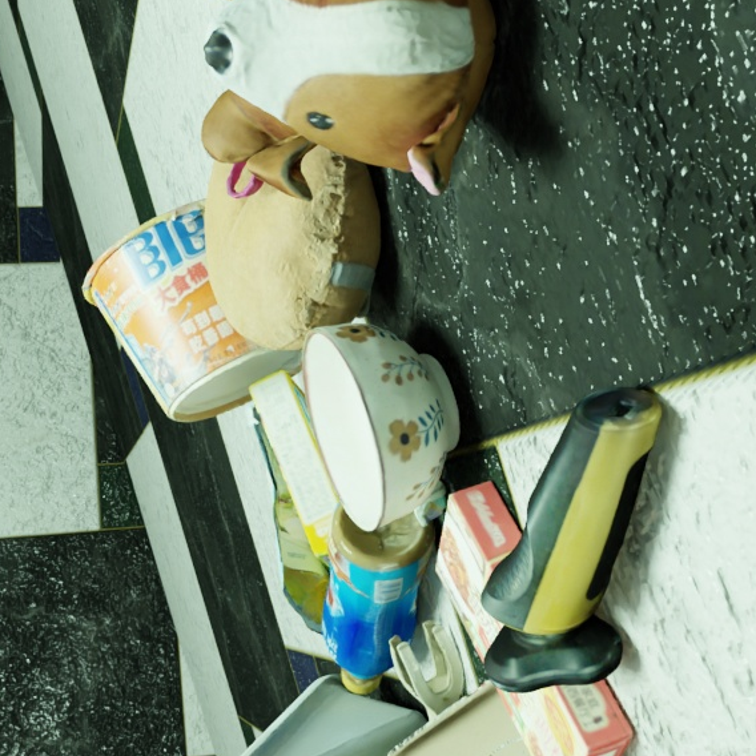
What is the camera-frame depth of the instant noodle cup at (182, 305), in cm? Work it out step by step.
Opposite edges: (131, 233), (246, 401)
True span parallel to the image plane ~ 14.5 cm
Apparent span = sqrt((246 - 131)**2 + (401 - 233)**2) = 204 px
Focal length ~ 1220 px
Depth = focal length * true span / apparent span = 1220 * 14.5 / 204 = 86.7 cm
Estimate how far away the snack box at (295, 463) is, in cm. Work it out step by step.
Opposite edges: (267, 375), (329, 553)
True span parallel to the image plane ~ 13.4 cm
Apparent span = sqrt((329 - 267)**2 + (553 - 375)**2) = 188 px
Depth = focal length * true span / apparent span = 1220 * 13.4 / 188 = 87.0 cm
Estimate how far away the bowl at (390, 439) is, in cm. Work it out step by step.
Opposite edges: (370, 324), (370, 532)
True span parallel to the image plane ~ 11.3 cm
Apparent span = 532 - 324 = 208 px
Depth = focal length * true span / apparent span = 1220 * 11.3 / 208 = 66.3 cm
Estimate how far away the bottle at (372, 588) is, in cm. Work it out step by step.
Opposite edges: (383, 526), (369, 694)
True span parallel to the image plane ~ 11.2 cm
Apparent span = sqrt((383 - 369)**2 + (694 - 526)**2) = 169 px
Depth = focal length * true span / apparent span = 1220 * 11.2 / 169 = 80.9 cm
